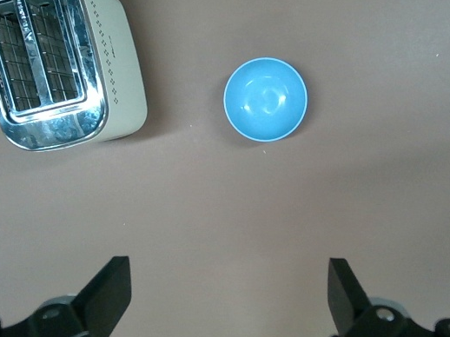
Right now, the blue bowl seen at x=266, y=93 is 44.3 cm from the gripper tips.
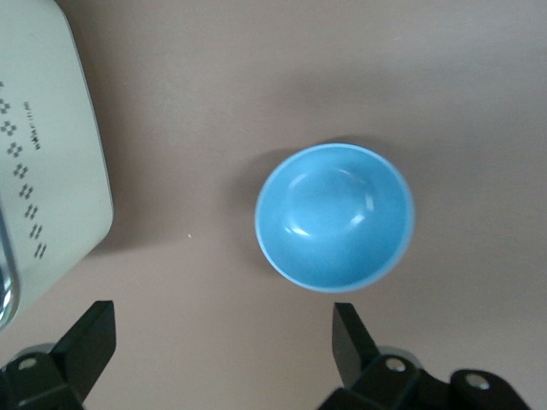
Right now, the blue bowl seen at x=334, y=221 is 21.9 cm from the gripper tips.
